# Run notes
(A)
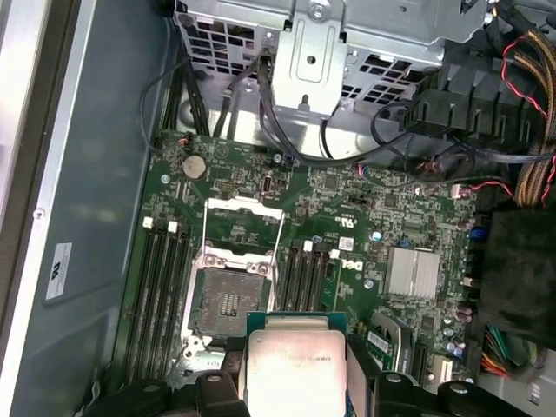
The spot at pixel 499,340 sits 28.4 centimetres from the camera.
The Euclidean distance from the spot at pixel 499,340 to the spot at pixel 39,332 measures 33.0 centimetres.
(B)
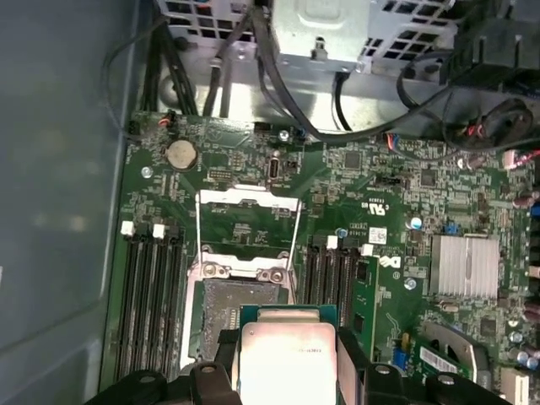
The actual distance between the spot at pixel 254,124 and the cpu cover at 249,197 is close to 5.3 centimetres.
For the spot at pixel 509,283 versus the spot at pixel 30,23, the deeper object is the spot at pixel 509,283.
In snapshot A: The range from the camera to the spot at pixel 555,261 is 23.2 centimetres.
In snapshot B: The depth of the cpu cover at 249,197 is 23.8 centimetres.
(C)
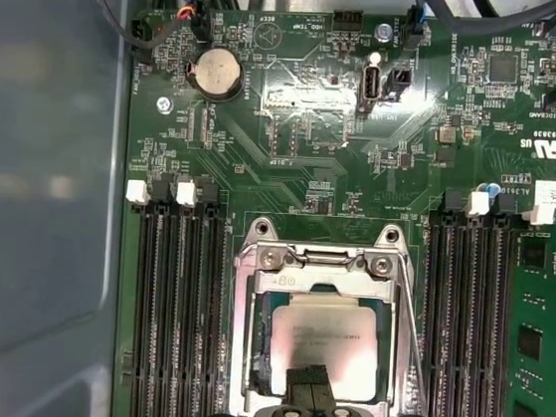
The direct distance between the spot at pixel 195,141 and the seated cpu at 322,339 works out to 10.1 centimetres.
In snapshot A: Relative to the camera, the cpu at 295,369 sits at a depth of 14.7 centimetres.
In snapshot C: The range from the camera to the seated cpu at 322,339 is 16.0 centimetres.
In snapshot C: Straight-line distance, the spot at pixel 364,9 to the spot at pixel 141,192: 13.2 centimetres.
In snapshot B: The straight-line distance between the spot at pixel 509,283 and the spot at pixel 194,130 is 25.7 centimetres.
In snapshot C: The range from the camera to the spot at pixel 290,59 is 17.5 centimetres.
